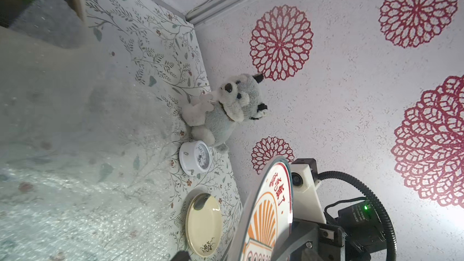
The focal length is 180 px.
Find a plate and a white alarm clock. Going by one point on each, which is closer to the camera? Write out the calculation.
Plate: at (203, 215), depth: about 51.5 cm
White alarm clock: at (194, 152), depth: about 46.2 cm
Compare the depths: 46.2 < 51.5
Closer to the camera: white alarm clock
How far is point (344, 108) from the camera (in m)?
0.619
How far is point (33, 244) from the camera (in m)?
0.213
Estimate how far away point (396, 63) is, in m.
0.531
